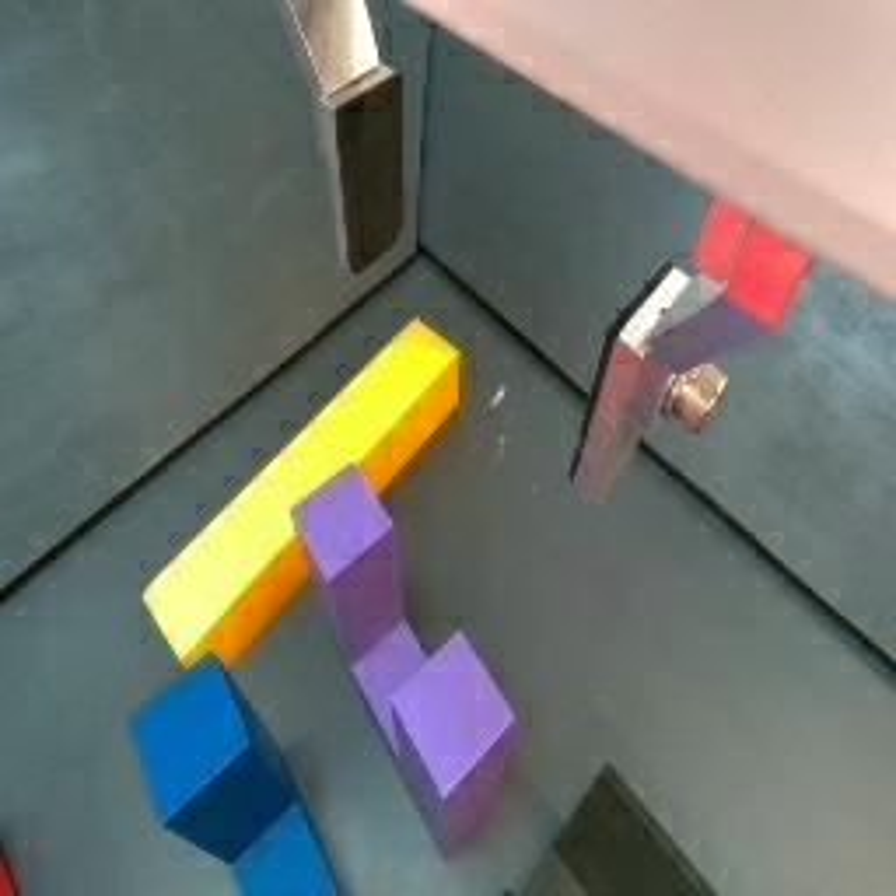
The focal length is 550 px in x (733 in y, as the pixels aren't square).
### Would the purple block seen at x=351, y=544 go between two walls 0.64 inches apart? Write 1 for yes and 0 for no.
0

